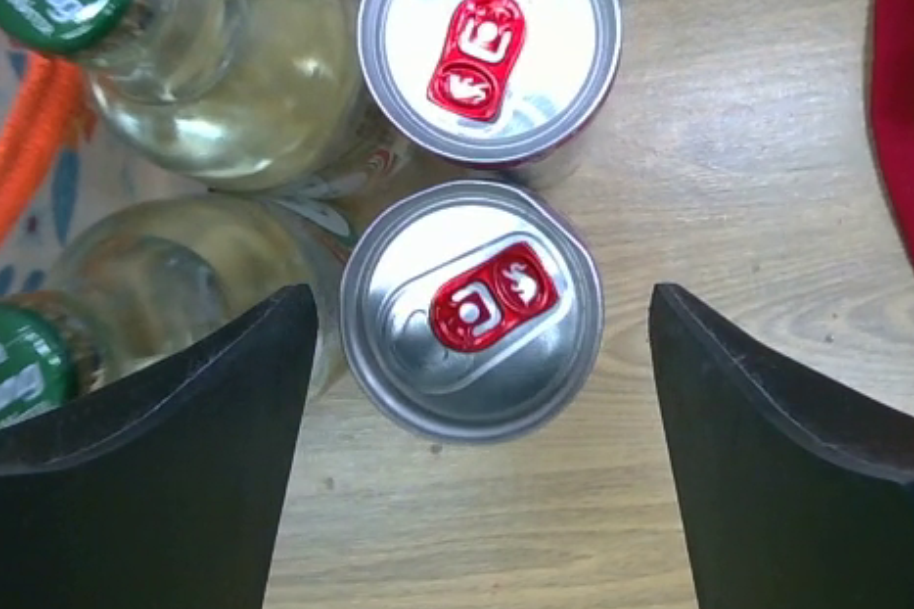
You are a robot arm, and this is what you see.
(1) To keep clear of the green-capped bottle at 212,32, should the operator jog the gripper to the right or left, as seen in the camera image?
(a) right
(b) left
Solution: a
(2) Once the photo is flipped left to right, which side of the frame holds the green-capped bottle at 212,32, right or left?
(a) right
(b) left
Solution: a
